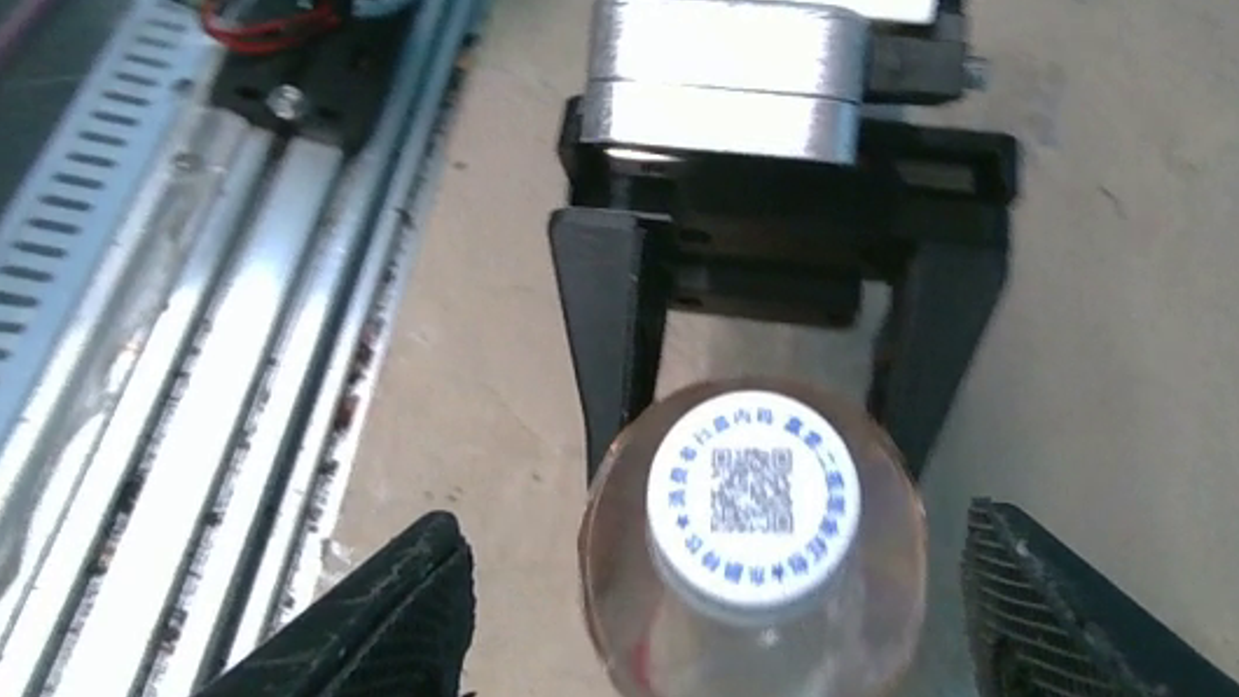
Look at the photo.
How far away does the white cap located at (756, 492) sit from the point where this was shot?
12.3 cm
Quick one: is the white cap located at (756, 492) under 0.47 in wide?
no
